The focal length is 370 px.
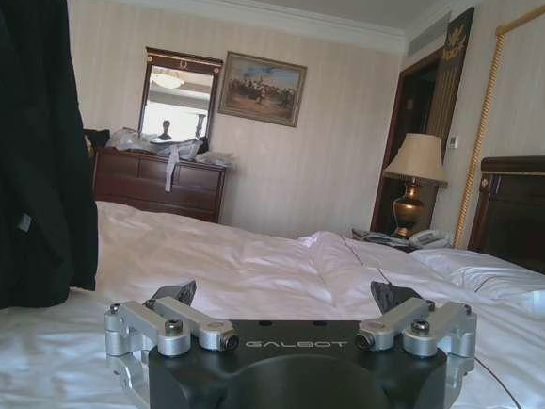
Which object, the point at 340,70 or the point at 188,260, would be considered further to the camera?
the point at 340,70

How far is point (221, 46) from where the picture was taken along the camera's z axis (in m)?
3.67

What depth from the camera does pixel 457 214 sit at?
2.40 meters

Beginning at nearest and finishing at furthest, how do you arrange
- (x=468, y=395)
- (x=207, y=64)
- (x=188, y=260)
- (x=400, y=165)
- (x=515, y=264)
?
(x=468, y=395), (x=188, y=260), (x=515, y=264), (x=400, y=165), (x=207, y=64)

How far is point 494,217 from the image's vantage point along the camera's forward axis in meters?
1.99

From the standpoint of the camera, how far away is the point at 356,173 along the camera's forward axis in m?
3.90

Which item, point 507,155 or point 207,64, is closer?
point 507,155

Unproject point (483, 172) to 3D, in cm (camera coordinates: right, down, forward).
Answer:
(119.5, -17.9, 209.7)

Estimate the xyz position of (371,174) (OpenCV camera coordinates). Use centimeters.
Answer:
(104.3, -31.5, 391.3)

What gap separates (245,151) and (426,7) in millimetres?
2094

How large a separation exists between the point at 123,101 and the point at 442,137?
9.699ft

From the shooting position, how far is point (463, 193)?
2.38 metres

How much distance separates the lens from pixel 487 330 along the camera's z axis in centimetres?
76.2

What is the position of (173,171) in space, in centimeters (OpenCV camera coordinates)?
(-87.8, -28.9, 325.6)

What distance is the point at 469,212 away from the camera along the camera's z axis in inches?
89.97

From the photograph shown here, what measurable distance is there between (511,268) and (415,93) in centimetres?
255.0

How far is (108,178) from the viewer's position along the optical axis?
128.00 inches

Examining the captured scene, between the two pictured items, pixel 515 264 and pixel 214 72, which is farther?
pixel 214 72

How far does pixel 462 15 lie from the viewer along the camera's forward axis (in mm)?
2694

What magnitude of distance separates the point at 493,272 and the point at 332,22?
3.09 m

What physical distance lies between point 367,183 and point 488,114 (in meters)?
1.72

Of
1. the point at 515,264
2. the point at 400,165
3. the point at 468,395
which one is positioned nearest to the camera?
the point at 468,395

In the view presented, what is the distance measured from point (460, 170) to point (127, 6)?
337.5 cm
